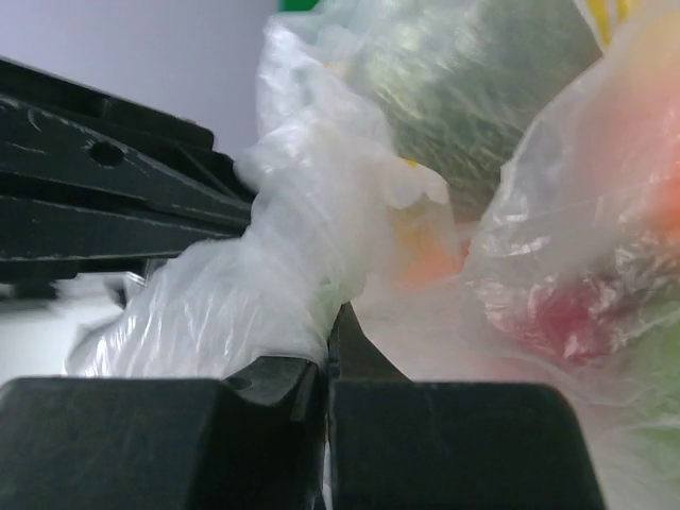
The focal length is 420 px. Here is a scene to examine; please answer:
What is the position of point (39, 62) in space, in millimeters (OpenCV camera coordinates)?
(-411, -255, 551)

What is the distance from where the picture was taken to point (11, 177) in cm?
12.1

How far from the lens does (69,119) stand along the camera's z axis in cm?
13.4

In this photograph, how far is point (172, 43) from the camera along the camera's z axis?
0.602 m

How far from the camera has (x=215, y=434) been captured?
3.4cm

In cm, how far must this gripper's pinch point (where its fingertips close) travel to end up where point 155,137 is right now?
9.3

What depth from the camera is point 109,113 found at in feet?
0.518

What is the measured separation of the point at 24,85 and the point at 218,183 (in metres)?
0.070

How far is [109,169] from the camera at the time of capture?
0.133m

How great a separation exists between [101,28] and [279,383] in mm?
669

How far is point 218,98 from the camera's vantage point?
641 millimetres

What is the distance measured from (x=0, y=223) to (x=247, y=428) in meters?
0.125

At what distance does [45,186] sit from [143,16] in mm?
579

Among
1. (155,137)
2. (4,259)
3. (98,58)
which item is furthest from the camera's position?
(98,58)

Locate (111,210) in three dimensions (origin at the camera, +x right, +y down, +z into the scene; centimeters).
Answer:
(-7.9, -1.4, 13.9)

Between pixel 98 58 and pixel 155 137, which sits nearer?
pixel 155 137

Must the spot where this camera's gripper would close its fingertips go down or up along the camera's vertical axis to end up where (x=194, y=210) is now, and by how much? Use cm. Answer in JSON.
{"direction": "up", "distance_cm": 3.3}

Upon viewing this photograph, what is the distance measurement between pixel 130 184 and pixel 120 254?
0.024 metres

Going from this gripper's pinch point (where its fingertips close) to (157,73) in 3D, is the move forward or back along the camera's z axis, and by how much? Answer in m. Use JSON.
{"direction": "forward", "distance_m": 0.455}

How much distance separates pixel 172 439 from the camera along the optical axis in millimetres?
31

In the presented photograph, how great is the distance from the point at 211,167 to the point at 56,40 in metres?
0.550

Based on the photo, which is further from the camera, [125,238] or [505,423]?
[125,238]

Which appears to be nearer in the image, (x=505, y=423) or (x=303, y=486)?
(x=505, y=423)

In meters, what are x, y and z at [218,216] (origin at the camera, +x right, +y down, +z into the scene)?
(-0.045, -0.013, 0.144)

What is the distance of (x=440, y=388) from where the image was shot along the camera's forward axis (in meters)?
0.034

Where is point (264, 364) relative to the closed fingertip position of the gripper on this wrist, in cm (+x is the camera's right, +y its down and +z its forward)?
(-1.2, 0.5, -6.3)

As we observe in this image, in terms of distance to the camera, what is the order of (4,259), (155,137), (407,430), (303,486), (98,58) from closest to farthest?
(407,430) → (303,486) → (4,259) → (155,137) → (98,58)
